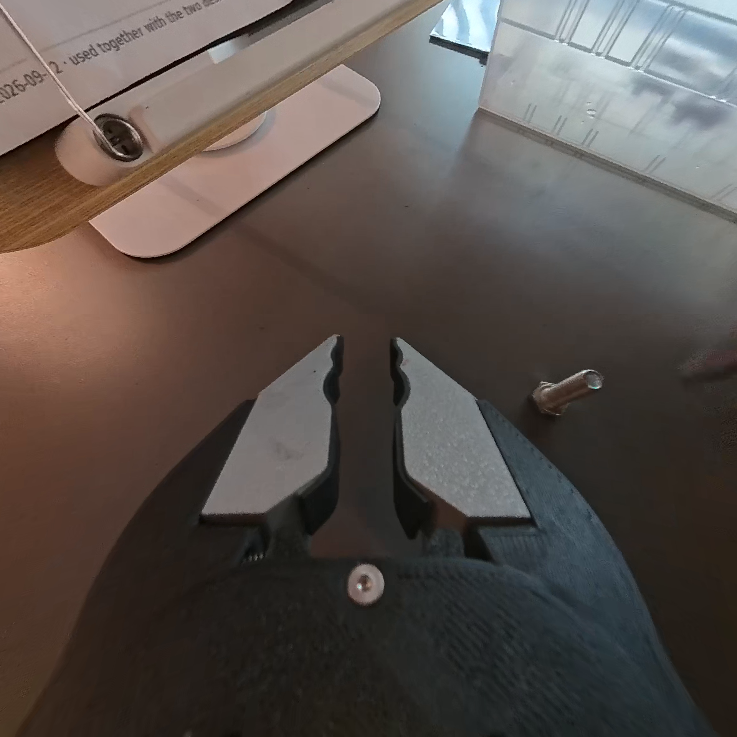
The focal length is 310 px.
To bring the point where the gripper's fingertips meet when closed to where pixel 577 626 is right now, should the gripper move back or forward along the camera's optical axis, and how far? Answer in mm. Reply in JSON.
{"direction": "back", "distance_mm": 107}

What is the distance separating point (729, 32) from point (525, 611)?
0.277 m

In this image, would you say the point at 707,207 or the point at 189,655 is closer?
the point at 189,655

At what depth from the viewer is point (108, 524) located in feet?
0.458

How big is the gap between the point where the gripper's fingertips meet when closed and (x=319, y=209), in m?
0.110

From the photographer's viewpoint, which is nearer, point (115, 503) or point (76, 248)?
point (115, 503)

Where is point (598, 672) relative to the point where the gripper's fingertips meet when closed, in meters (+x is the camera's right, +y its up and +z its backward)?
(0.031, -0.056, 0.111)

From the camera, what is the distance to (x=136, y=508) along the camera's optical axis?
0.466ft

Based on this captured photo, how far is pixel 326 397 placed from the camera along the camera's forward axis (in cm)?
9.7

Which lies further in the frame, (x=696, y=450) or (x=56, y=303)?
(x=56, y=303)

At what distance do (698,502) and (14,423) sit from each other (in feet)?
1.102

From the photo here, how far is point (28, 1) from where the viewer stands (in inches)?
3.24

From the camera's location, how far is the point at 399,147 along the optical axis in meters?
0.228

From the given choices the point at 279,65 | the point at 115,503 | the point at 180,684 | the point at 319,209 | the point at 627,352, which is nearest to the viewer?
the point at 180,684

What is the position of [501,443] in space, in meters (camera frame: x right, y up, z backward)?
(0.034, -0.019, -0.080)

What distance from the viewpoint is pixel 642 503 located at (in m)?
0.148

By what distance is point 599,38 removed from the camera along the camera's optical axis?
178 millimetres

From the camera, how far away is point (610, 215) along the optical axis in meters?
0.210

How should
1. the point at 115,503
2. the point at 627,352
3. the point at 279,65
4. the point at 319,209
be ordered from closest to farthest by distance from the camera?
the point at 279,65 < the point at 115,503 < the point at 627,352 < the point at 319,209

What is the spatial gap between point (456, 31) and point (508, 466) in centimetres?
38.4

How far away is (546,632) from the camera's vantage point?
0.045m

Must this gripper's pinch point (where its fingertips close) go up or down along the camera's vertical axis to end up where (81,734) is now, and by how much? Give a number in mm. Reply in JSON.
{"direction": "down", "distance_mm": 58}

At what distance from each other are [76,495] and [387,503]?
0.145m

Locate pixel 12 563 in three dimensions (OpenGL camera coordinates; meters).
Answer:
(-0.154, -0.084, -0.133)

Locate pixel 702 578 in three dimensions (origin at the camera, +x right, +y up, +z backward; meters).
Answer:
(0.148, -0.093, -0.137)

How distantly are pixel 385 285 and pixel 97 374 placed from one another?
16.4cm

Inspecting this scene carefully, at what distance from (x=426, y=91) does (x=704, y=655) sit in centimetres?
37.5
